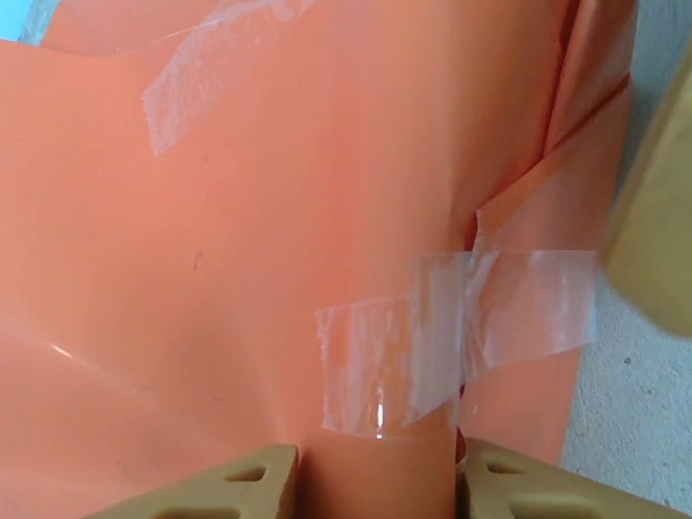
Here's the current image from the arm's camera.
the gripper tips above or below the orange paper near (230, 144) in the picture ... below
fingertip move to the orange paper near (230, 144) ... 2.8 centimetres to the left / 4.5 centimetres up / 3.9 centimetres forward
